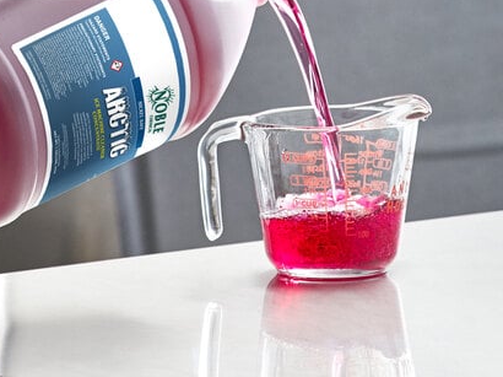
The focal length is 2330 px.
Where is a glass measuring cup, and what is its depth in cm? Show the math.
Pixel: (307, 188)
Edges: (201, 195), (410, 176)
Size in the image = √((410 - 201)² + (195 - 176)²) = 210 px
Physical size ≈ 14.6 cm
Distance = focal length × physical size / size in the image = 2330 × 14.6 / 210 = 162.0 cm
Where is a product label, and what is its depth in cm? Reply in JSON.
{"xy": [108, 84], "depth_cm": 150.6}
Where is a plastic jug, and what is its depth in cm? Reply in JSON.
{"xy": [58, 70], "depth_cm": 148.5}
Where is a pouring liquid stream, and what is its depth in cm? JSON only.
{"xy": [312, 82], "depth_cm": 167.9}
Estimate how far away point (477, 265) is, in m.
1.653
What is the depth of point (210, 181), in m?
1.682
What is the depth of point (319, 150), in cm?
161.9
